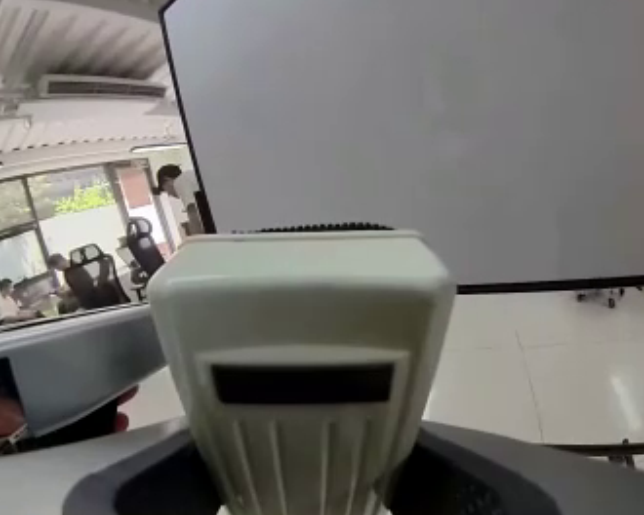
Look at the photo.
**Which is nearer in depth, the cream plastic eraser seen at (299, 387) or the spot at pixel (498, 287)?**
cream plastic eraser seen at (299, 387)

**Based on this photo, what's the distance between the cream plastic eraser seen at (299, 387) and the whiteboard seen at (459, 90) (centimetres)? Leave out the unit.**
53.8

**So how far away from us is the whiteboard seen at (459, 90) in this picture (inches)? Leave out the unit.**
17.0

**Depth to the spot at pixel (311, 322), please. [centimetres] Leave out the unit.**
5.0

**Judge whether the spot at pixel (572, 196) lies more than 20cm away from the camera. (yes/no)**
yes

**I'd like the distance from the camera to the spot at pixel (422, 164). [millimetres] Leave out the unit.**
510

